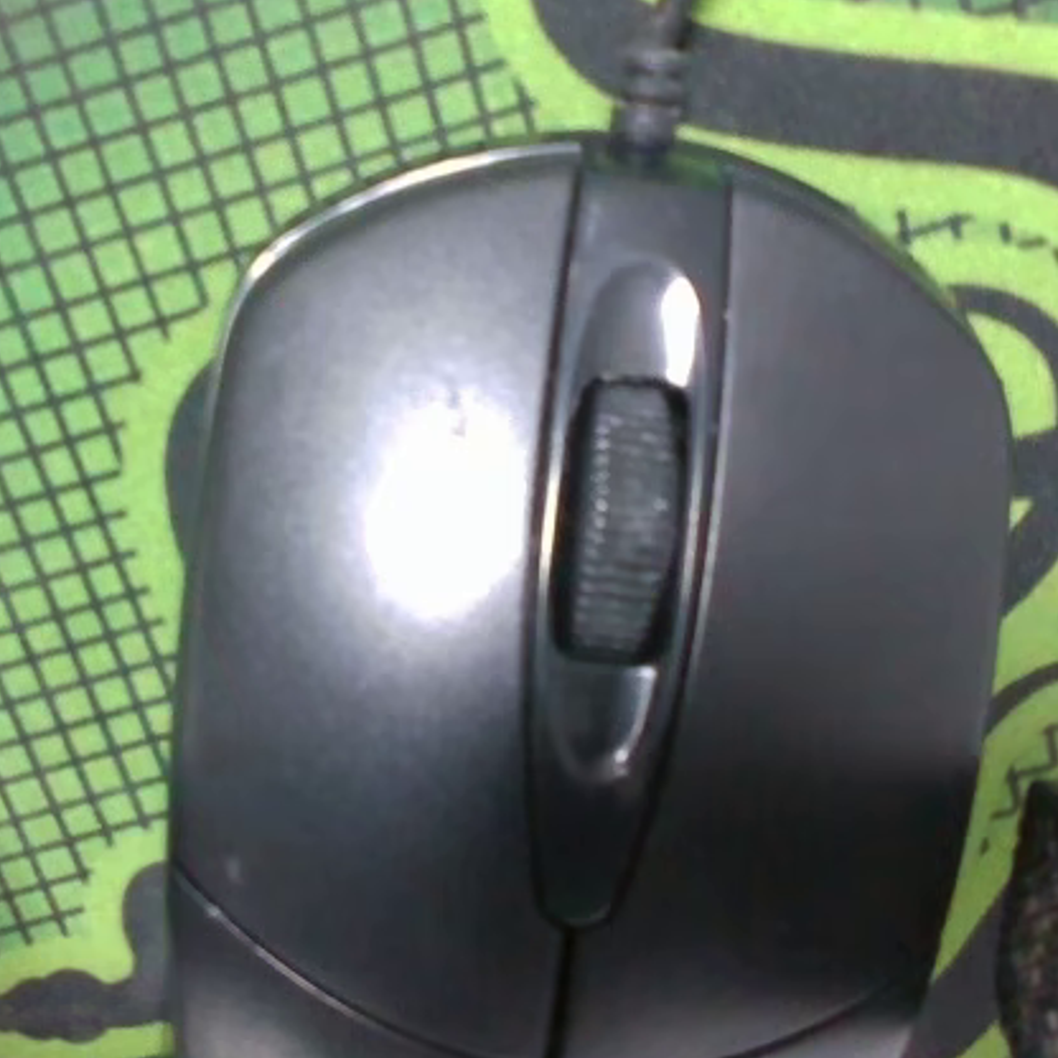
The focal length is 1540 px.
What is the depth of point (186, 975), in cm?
11.2
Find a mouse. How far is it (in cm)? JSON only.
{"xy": [601, 517], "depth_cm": 10.4}
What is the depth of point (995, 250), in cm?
12.3
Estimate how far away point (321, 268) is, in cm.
10.8
